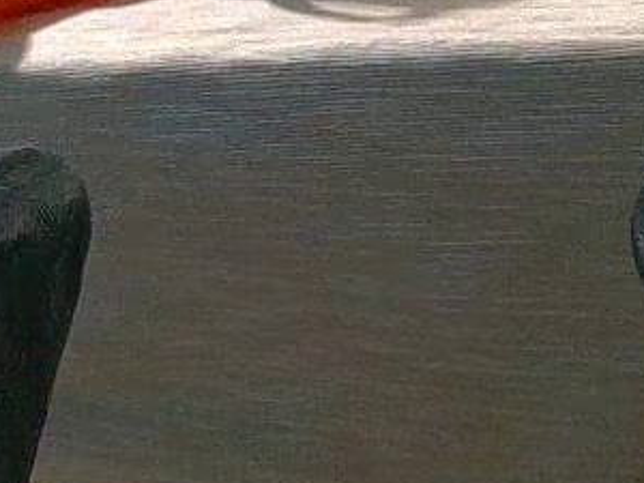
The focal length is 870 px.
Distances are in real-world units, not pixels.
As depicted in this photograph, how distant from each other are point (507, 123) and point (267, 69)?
0.226 feet

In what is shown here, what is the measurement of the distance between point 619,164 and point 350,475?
0.485 feet

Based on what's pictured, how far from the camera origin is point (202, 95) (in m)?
0.250

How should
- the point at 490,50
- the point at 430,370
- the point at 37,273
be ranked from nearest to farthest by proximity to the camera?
the point at 37,273, the point at 490,50, the point at 430,370

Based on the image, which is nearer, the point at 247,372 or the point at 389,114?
the point at 389,114

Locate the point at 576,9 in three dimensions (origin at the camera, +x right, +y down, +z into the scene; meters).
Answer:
(0.079, -0.072, 0.268)

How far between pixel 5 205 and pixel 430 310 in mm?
208

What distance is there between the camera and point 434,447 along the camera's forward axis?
1.009ft

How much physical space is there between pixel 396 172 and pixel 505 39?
4.9cm

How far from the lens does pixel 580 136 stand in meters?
0.241

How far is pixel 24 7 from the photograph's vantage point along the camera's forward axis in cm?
31.4

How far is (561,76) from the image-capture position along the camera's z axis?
9.23 inches

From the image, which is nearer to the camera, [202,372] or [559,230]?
[559,230]

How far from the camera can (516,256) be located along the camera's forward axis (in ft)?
0.862

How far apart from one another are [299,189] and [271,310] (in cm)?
4.5

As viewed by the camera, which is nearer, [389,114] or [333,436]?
[389,114]

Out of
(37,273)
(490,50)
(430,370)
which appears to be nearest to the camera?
(37,273)

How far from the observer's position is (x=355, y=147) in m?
0.252

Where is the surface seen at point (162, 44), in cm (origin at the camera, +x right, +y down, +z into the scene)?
(-4.9, -6.1, 26.4)

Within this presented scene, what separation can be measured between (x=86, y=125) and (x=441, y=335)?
12.7cm

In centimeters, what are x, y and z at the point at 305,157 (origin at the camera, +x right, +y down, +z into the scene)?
(-0.5, -2.5, 25.6)

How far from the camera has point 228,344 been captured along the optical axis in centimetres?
29.7

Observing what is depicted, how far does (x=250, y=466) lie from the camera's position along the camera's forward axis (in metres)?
0.329
